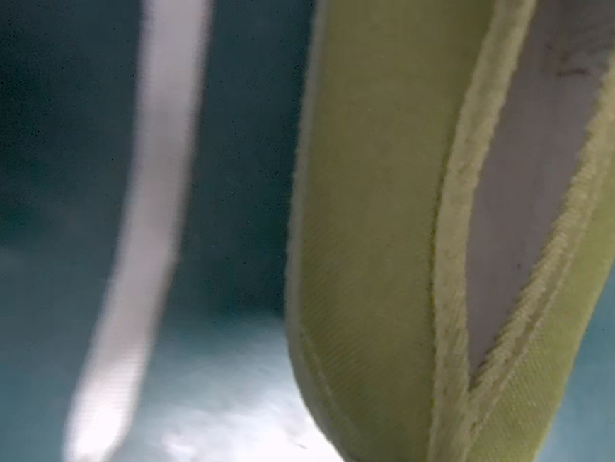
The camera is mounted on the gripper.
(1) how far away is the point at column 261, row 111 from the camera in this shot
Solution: Approx. 5.0 inches.
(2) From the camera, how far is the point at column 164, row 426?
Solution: Approx. 5.4 inches.
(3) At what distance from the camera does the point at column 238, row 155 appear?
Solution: Approx. 5.1 inches.
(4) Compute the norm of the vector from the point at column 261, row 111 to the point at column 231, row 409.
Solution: Approx. 2.9 inches.
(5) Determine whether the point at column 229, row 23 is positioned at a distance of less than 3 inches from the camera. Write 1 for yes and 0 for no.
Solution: 0
